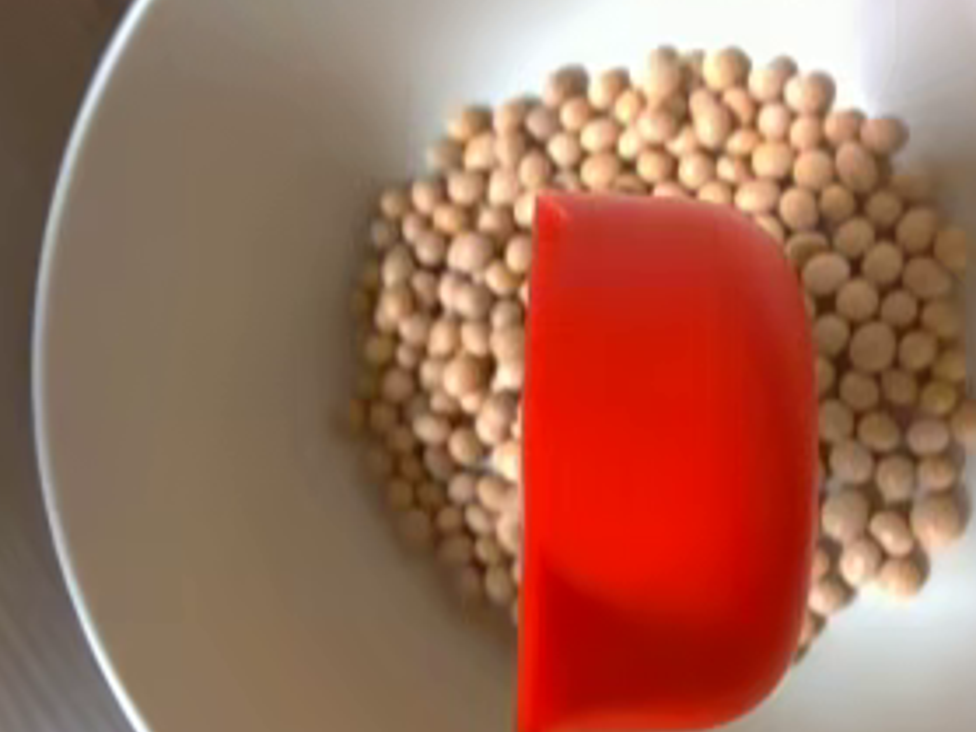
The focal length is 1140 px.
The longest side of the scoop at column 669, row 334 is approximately 1.9 inches.
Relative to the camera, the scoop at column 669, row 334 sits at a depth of 3.9 inches.
